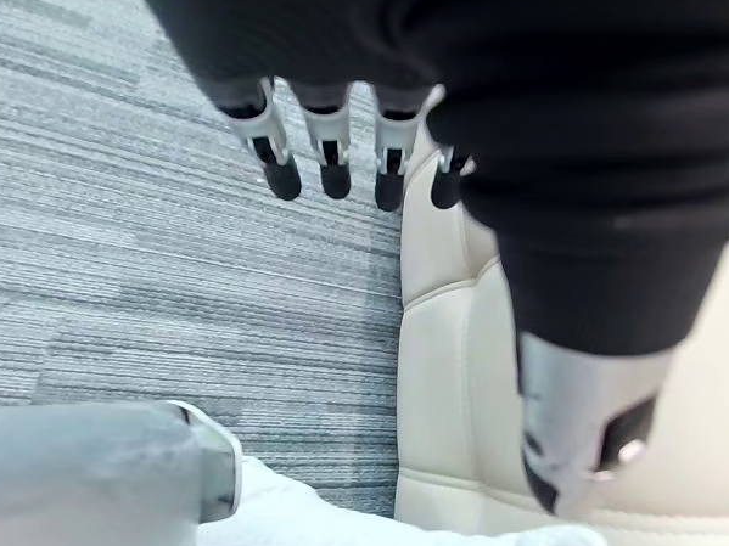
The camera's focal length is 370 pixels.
<question>Give the depth of pixel column 357, row 191 relative to the camera.</question>
<answer>about 54.8 cm</answer>
<question>Give the depth of pixel column 286, row 195 relative to the camera.</question>
<answer>about 16.3 cm</answer>
<question>Give the depth of pixel column 584, row 478 relative to the camera.</question>
<answer>about 7.8 cm</answer>
<question>Give the depth of pixel column 388, row 148 relative to the camera.</question>
<answer>about 16.5 cm</answer>
<question>Give the depth of pixel column 16, row 420 relative to the camera.</question>
<answer>about 13.5 cm</answer>
<question>Give the depth of pixel column 578, row 444 relative to the camera.</question>
<answer>about 7.2 cm</answer>
<question>Compute the depth of pixel column 422, row 66 in camera coordinates.</question>
<answer>about 5.4 cm</answer>
<question>Estimate, in the real 3D scene, the distance from pixel column 16, row 420 to pixel column 584, row 478.</question>
<answer>about 18.3 cm</answer>
